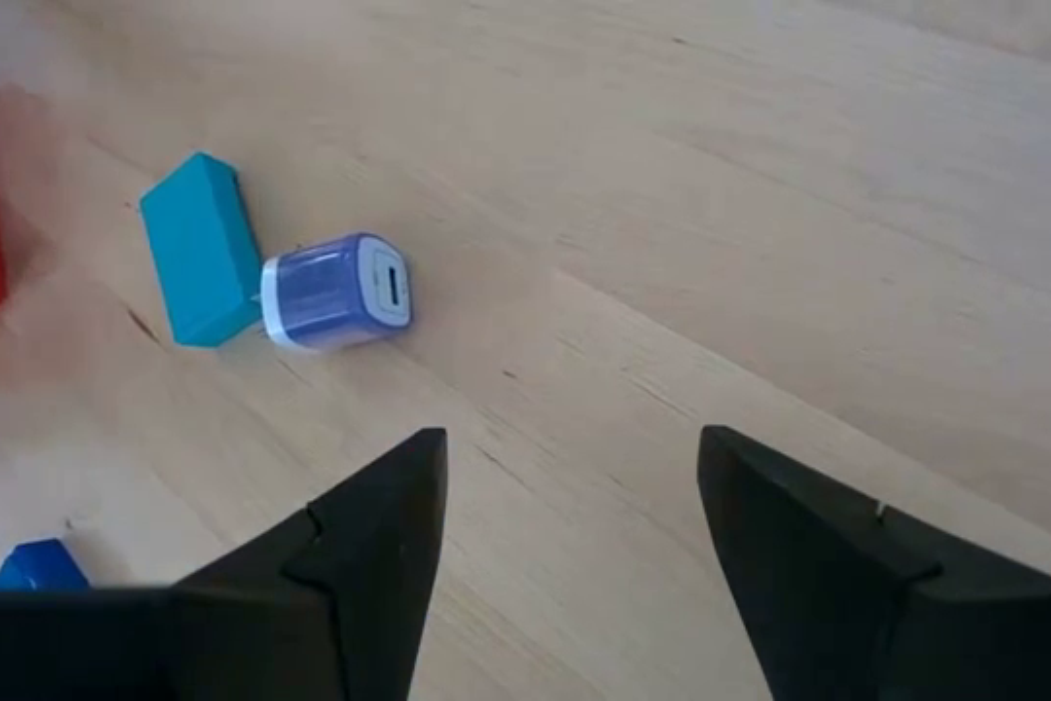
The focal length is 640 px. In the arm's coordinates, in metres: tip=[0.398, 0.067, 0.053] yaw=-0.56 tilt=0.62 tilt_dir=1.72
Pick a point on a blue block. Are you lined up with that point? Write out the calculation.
Blue block: pixel (205, 254)
Going straight down, the gripper lands at: (666, 442)
Error right in the image ≈ -0.155 m
Error up in the image ≈ 0.063 m
Image right, in the arm's axes = (cos(yaw), sin(yaw)) = (cos(-0.56), sin(-0.56)) = (0.847, -0.531)
Image up, in the arm's axes = (-sin(yaw), cos(yaw)) = (0.531, 0.847)
Move = error right × image right + error up × image up = -0.155 × (0.847, -0.531) + 0.063 × (0.531, 0.847) = (-0.098, 0.136) m
Goal = tip + move = (0.398, 0.067) + (-0.098, 0.136) = (0.300, 0.203) m
Length of the move = √((-0.098)² + 0.136²) = 0.168 m
Lined up (within 0.02 m)? 0.168 ≥ 0.02, so no
